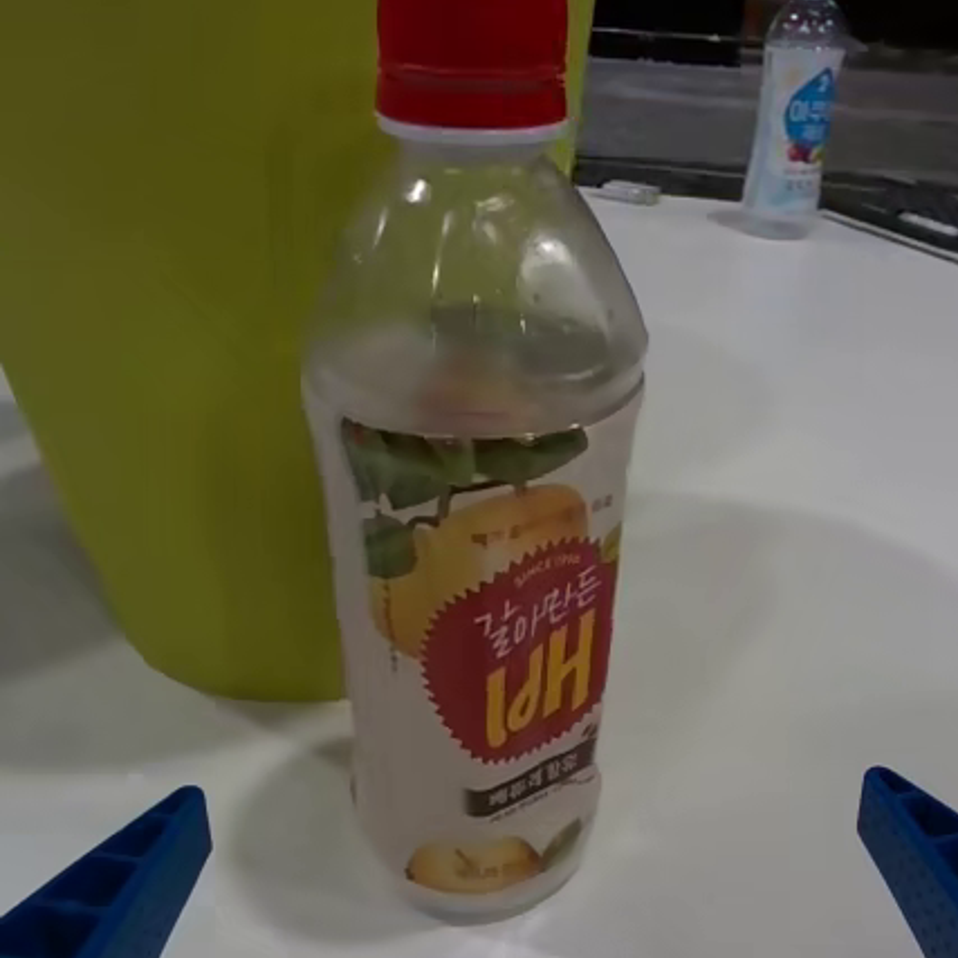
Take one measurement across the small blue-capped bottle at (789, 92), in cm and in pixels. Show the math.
Physical span: about 5.6 cm
Endpoints: (762, 86), (832, 102)
Apparent span = sqrt((832 - 762)^2 + (102 - 86)^2) = 72 px
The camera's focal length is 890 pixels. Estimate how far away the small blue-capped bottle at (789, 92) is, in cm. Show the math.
Depth = focal length * physical span / apparent span = 890 * 5.6 / 72 = 69.2 cm
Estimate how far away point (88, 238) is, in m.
0.196
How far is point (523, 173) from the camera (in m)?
0.144
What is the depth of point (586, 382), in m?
0.150
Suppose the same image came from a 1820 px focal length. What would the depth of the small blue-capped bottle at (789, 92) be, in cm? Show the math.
Depth = focal length * physical span / apparent span = 1820 * 5.6 / 72 = 141.6 cm
